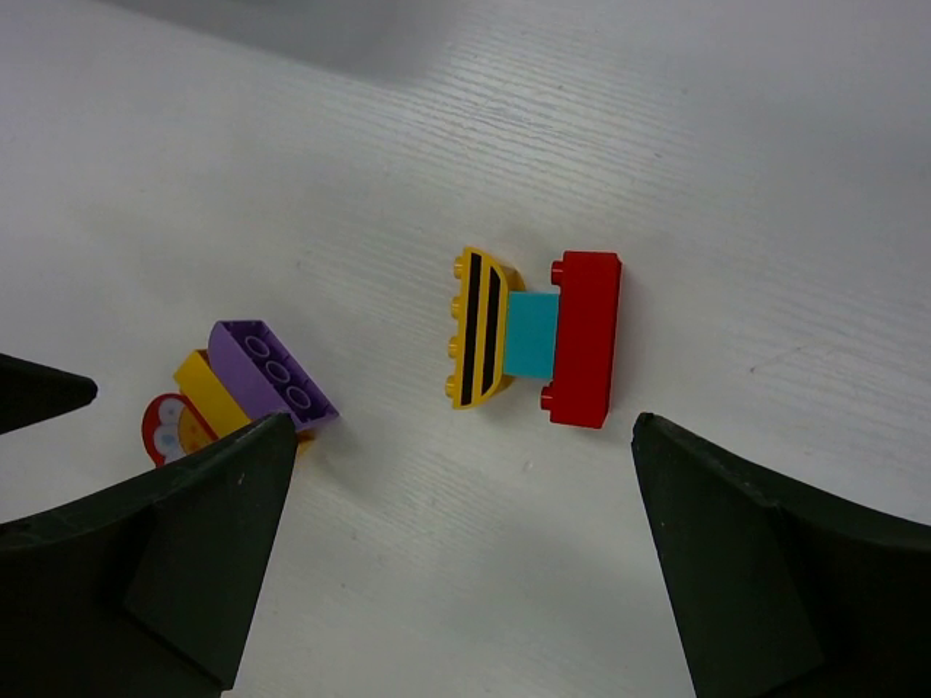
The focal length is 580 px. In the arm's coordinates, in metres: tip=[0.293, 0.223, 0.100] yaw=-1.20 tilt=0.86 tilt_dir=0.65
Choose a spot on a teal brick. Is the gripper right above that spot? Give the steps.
Teal brick: pixel (531, 311)
Spot straight below the gripper: (535, 385)
Gap right in the image ~ 0.004 m
Gap up in the image ~ 0.030 m
Image right, in the arm's axes = (cos(yaw), sin(yaw)) = (cos(-1.20), sin(-1.20)) = (0.362, -0.932)
Image up, in the arm's axes = (-sin(yaw), cos(yaw)) = (0.932, 0.362)
Move = gap right * image right + gap up * image up = 0.004 * (0.362, -0.932) + 0.030 * (0.932, 0.362) = (0.029, 0.007) m
Goal = tip + move = (0.293, 0.223) + (0.029, 0.007) = (0.322, 0.230) m
Distance to move = sqrt(0.029**2 + 0.007**2) = 0.030 m
Lined up (within 0.02 m)? 0.030 >= 0.02, so no
